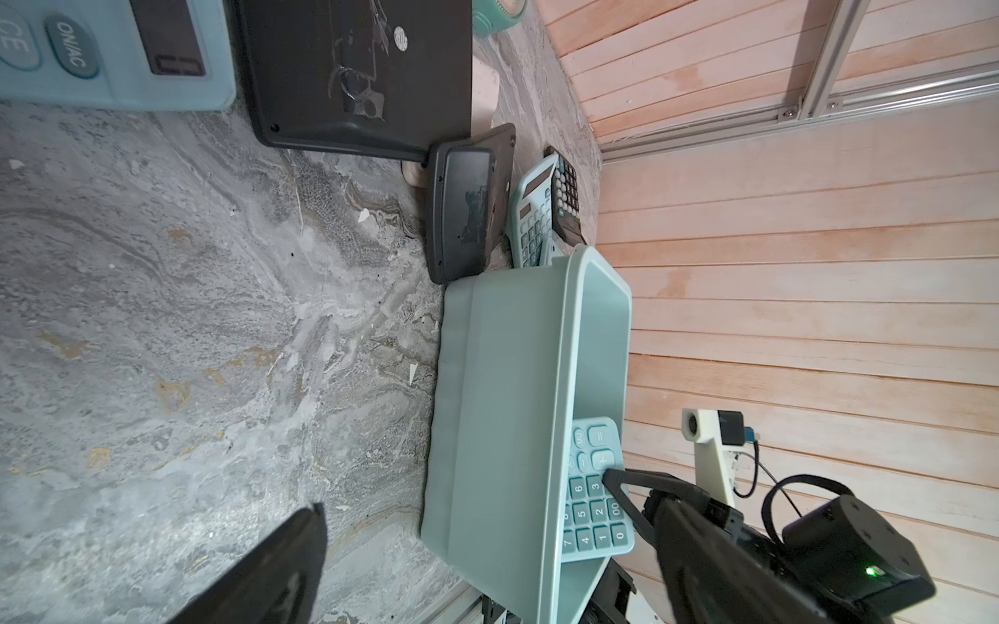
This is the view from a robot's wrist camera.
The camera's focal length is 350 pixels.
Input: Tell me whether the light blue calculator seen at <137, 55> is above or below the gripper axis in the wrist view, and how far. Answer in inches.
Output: up: 4.4
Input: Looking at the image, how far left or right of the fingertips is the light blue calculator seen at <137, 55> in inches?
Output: left: 5.4
